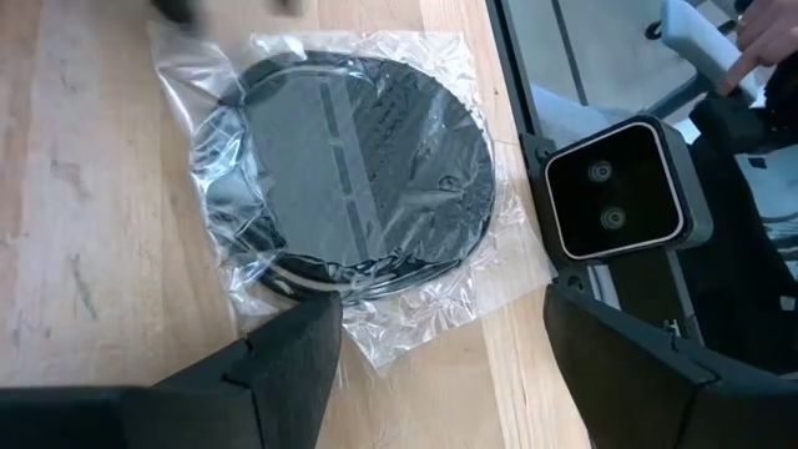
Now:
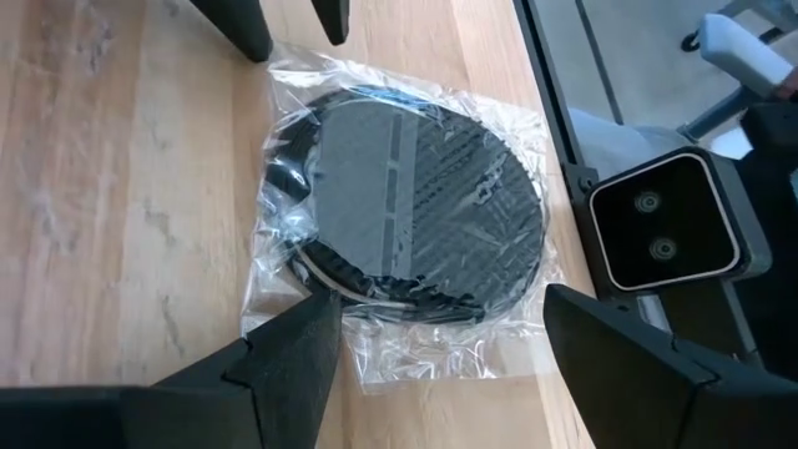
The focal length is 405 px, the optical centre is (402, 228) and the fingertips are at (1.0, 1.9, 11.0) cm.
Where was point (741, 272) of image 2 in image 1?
[683, 240]
